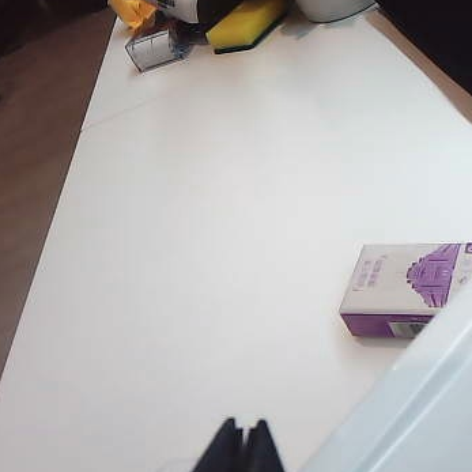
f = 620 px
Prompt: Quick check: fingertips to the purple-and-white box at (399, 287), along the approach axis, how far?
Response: 20.3 centimetres

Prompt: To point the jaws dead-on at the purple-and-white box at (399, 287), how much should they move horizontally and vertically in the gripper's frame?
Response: Right: 5.6 centimetres; down: 13.3 centimetres

